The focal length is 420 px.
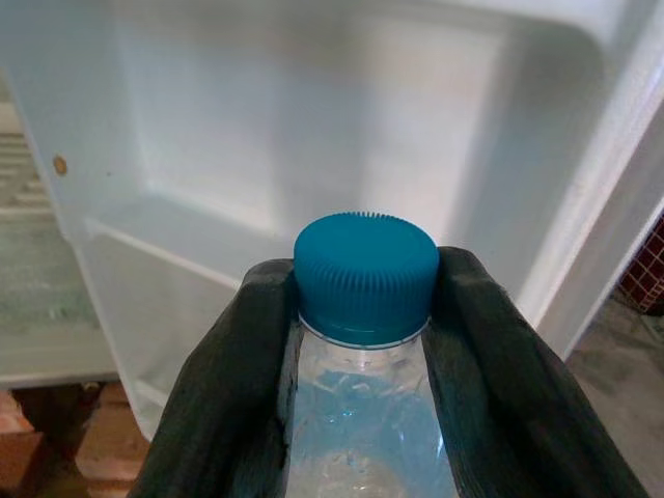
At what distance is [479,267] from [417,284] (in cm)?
1.5

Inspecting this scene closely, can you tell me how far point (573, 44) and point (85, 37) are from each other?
0.304 metres

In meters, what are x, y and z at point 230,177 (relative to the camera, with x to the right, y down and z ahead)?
(-0.080, -0.052, 0.328)

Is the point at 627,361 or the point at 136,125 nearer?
the point at 136,125

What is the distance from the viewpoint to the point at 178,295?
452 millimetres

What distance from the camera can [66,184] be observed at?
322mm

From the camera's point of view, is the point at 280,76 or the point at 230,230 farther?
the point at 230,230

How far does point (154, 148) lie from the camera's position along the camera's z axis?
1.153 ft

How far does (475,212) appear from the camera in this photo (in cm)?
24.6

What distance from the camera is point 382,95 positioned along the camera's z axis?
0.240 meters

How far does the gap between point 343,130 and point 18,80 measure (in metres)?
0.215

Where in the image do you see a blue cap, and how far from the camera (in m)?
(365, 274), 0.076 m

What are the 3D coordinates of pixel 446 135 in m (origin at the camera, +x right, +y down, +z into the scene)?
(0.064, -0.062, 0.235)

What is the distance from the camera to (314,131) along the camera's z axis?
27.2 cm

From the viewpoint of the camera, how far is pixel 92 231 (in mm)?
348

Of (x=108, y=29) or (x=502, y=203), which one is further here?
(x=108, y=29)

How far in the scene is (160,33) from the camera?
0.286 m

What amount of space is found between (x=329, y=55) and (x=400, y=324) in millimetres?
204
